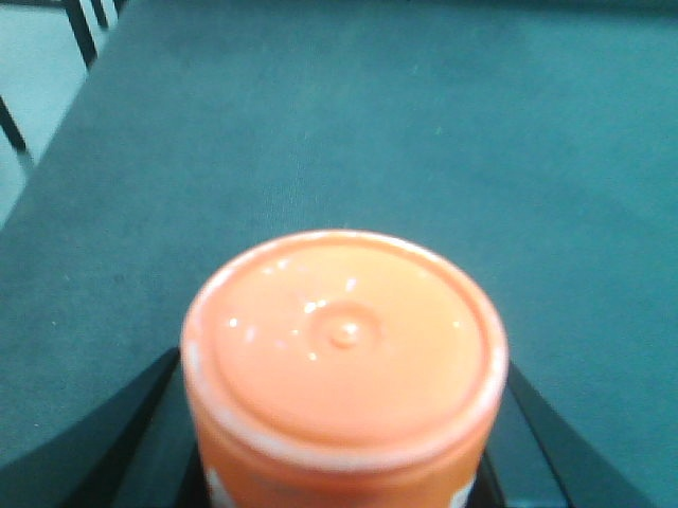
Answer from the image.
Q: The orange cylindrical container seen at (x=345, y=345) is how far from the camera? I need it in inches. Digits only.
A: 3
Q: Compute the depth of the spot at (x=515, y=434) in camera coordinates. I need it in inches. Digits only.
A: 3
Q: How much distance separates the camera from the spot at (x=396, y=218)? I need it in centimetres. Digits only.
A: 50
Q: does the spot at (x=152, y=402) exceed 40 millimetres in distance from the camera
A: Yes.
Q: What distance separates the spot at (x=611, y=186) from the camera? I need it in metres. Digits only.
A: 0.54
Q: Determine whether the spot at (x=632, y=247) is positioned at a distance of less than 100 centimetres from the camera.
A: Yes.
